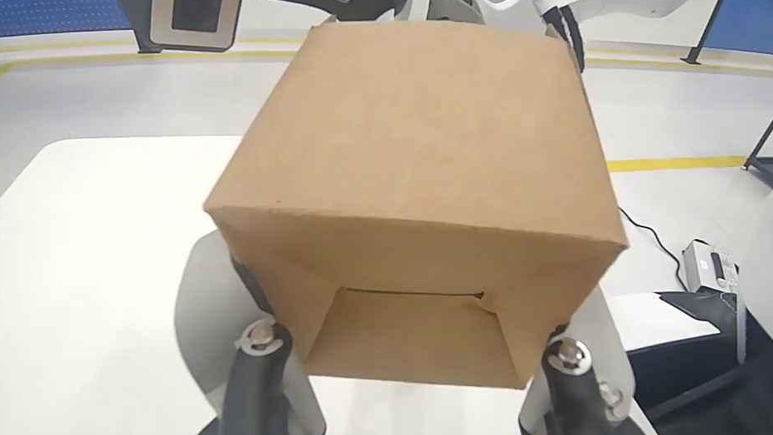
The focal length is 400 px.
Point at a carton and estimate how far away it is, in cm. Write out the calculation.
Position in the image: (415, 157)
Edges: (211, 191), (618, 212)
Span in pixels = √((618 − 211)² + (212 − 191)²) = 408 px
True span ≈ 8.1 cm
Depth = focal length × true span ÷ span in pixels = 400 × 8.1 ÷ 408 = 7.9 cm
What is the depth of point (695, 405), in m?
0.635
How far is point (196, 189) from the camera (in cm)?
47.2
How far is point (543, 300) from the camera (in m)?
0.092
